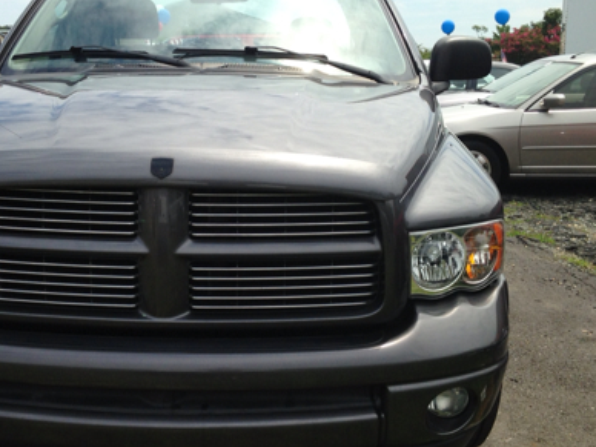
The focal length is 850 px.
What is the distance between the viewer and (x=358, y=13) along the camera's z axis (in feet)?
11.9

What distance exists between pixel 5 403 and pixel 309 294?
840 mm

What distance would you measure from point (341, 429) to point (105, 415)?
1.97 feet

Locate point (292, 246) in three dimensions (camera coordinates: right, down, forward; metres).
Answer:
(-0.01, 0.06, 2.24)

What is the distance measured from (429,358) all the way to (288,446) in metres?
0.43

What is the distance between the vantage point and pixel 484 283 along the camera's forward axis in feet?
8.15

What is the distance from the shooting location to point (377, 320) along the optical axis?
231 centimetres

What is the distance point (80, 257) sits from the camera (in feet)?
7.30

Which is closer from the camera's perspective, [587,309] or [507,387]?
[507,387]

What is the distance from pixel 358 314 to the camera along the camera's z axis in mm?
2304

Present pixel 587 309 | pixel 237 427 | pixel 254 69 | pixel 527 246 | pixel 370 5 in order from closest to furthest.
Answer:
pixel 237 427
pixel 254 69
pixel 370 5
pixel 587 309
pixel 527 246

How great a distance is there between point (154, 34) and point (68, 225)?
4.67 ft

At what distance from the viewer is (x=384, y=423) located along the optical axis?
2.23 metres

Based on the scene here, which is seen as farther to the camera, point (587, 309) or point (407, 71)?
point (587, 309)

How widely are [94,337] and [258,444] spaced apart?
52 centimetres

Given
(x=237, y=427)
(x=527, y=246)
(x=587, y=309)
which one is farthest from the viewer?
(x=527, y=246)

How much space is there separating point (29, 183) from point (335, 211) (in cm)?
81

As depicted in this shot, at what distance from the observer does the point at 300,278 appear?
2.28 meters

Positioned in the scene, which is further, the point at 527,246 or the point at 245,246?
the point at 527,246

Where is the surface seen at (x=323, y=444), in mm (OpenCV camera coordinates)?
(63, 562, 2190)

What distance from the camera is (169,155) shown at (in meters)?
2.22

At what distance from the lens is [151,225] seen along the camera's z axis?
2178mm

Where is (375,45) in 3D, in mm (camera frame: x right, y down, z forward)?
(318, -732, 3494)
